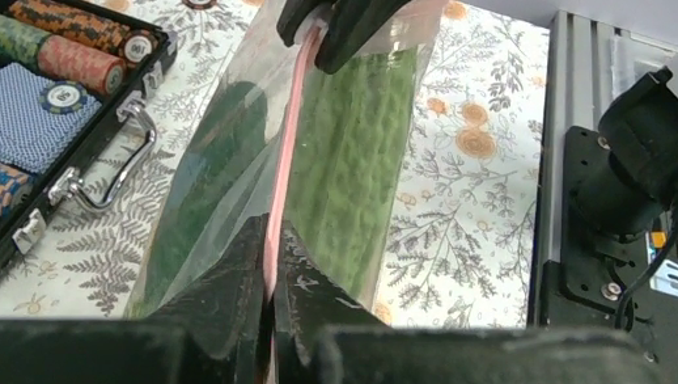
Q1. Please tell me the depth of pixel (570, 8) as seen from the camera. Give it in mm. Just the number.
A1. 733

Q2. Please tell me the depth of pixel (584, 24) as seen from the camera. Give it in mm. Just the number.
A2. 726

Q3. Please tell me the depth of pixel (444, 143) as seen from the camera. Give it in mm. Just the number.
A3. 561

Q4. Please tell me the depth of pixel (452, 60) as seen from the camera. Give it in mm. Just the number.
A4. 638

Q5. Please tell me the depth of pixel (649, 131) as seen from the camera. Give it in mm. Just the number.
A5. 431

